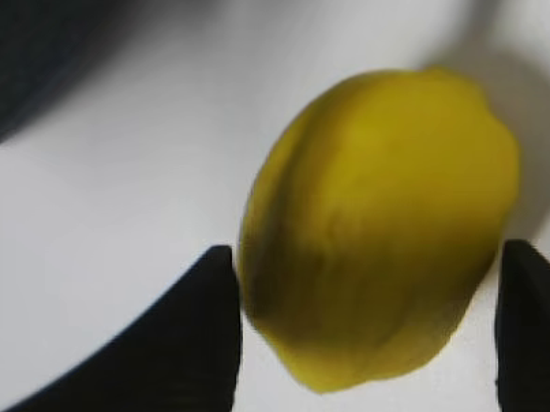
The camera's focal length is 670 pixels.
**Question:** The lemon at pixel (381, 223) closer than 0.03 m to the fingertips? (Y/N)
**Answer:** Y

